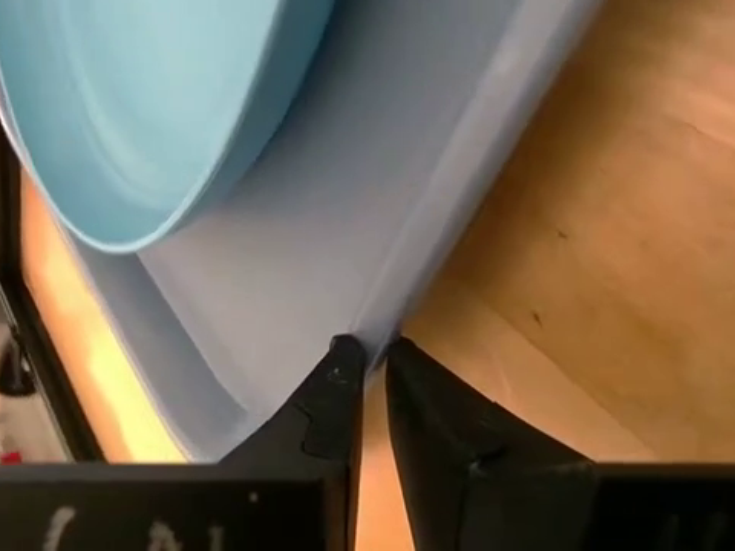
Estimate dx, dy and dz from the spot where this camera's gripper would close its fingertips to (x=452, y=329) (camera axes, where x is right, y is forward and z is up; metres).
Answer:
(0.018, 0.010, 0.007)

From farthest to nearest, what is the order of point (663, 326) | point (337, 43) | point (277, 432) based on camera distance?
point (337, 43) → point (663, 326) → point (277, 432)

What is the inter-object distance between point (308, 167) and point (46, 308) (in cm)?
38.2

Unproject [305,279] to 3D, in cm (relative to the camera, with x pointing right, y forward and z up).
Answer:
(-2.0, 15.3, -0.1)

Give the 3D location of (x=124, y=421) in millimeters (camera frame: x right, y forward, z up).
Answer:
(-164, 321, -99)

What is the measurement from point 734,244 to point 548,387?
0.042m

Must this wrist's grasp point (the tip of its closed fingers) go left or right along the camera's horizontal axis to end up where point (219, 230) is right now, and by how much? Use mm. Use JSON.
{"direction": "left", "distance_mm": 57}

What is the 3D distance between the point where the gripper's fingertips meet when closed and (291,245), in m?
0.059

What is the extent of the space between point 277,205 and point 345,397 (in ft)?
0.302

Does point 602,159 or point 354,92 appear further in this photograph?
point 354,92

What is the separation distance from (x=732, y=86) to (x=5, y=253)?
0.537 metres

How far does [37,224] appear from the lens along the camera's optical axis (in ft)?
1.242

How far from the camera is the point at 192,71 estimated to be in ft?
0.553

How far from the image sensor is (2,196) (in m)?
0.414

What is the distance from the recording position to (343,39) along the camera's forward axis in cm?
12.3

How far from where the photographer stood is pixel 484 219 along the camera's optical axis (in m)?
0.109

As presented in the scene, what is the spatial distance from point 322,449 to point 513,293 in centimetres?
6.1

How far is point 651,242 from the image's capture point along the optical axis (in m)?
0.087

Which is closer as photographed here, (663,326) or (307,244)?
(663,326)

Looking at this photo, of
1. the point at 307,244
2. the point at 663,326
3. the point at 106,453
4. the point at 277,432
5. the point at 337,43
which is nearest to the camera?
the point at 277,432

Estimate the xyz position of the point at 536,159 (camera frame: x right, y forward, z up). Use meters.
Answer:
(0.033, 0.099, 0.022)

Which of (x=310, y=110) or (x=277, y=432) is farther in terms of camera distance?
(x=310, y=110)

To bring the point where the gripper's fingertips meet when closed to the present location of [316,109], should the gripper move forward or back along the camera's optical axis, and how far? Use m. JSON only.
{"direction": "forward", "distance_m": 0.025}

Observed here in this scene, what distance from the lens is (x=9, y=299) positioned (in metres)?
0.439

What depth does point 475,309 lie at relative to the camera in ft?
0.374

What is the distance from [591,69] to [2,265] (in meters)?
0.524

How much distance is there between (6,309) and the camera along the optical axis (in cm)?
43.5
